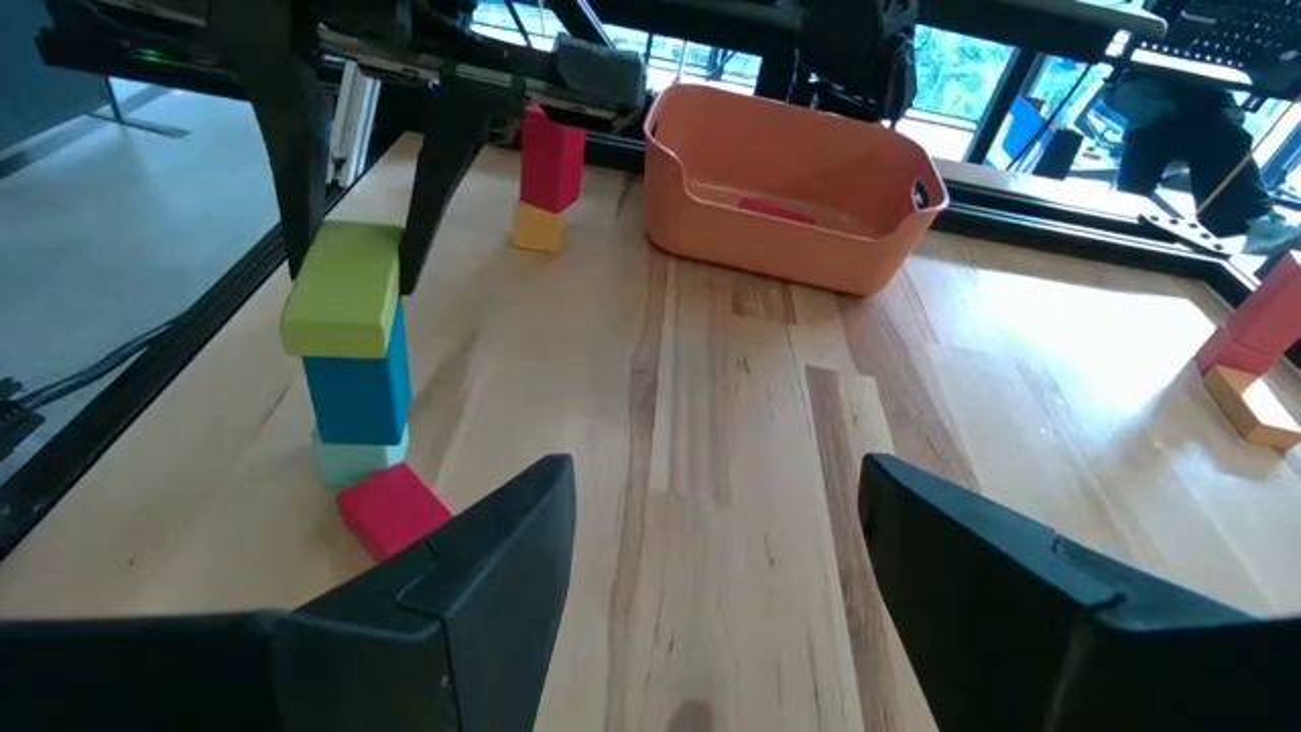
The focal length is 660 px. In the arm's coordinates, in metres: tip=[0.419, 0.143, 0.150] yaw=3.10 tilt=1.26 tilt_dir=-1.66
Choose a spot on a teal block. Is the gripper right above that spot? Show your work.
Teal block: at (364, 452)
Where the gripper would land: below the image
Gap right in the image ≈ -0.113 m
Gap up in the image ≈ 0.110 m
Image right, in the arm's axes = (cos(yaw), sin(yaw)) = (cos(3.10), sin(3.10)) = (-0.999, 0.042)
Image up, in the arm's axes = (-sin(yaw), cos(yaw)) = (-0.042, -0.999)
Move = gap right × image right + gap up × image up = -0.113 × (-0.999, 0.042) + 0.110 × (-0.042, -0.999) = (0.108, -0.115) m
New position = tip + move = (0.419, 0.143) + (0.108, -0.115) = (0.527, 0.028) m
Distance to move = √(0.108² + (-0.115)²) = 0.158 m
Lined up (within 0.02 m)? 0.158 ≥ 0.02, so no
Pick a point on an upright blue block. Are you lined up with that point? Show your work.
Upright blue block: at (364, 387)
Where the gripper would land: below the image
Gap right in the image ≈ -0.108 m
Gap up in the image ≈ 0.109 m
Image right, in the arm's axes = (cos(yaw), sin(yaw)) = (cos(3.10), sin(3.10)) = (-0.999, 0.042)
Image up, in the arm's axes = (-sin(yaw), cos(yaw)) = (-0.042, -0.999)
Move = gap right × image right + gap up × image up = -0.108 × (-0.999, 0.042) + 0.109 × (-0.042, -0.999) = (0.103, -0.113) m
New position = tip + move = (0.419, 0.143) + (0.103, -0.113) = (0.522, 0.030) m
Distance to move = √(0.103² + (-0.113)²) = 0.153 m
Lined up (within 0.02 m)? 0.153 ≥ 0.02, so no
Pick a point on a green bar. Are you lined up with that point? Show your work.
Green bar: at (348, 295)
Where the gripper would land: below the image
Gap right in the image ≈ -0.106 m
Gap up in the image ≈ 0.105 m
Image right, in the arm's axes = (cos(yaw), sin(yaw)) = (cos(3.10), sin(3.10)) = (-0.999, 0.042)
Image up, in the arm's axes = (-sin(yaw), cos(yaw)) = (-0.042, -0.999)
Move = gap right × image right + gap up × image up = -0.106 × (-0.999, 0.042) + 0.105 × (-0.042, -0.999) = (0.101, -0.109) m
New position = tip + move = (0.419, 0.143) + (0.101, -0.109) = (0.520, 0.034) m
Distance to move = √(0.101² + (-0.109)²) = 0.149 m
Lined up (within 0.02 m)? 0.149 ≥ 0.02, so no
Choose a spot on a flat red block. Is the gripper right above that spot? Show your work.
Flat red block: at (397, 507)
Where the gripper would land: below the image
Gap right in the image ≈ -0.096 m
Gap up in the image ≈ 0.094 m
Image right, in the arm's axes = (cos(yaw), sin(yaw)) = (cos(3.10), sin(3.10)) = (-0.999, 0.042)
Image up, in the arm's axes = (-sin(yaw), cos(yaw)) = (-0.042, -0.999)
Move = gap right × image right + gap up × image up = -0.096 × (-0.999, 0.042) + 0.094 × (-0.042, -0.999) = (0.092, -0.098) m
New position = tip + move = (0.419, 0.143) + (0.092, -0.098) = (0.511, 0.045) m
Distance to move = √(0.092² + (-0.098)²) = 0.134 m
Lined up (within 0.02 m)? 0.134 ≥ 0.02, so no
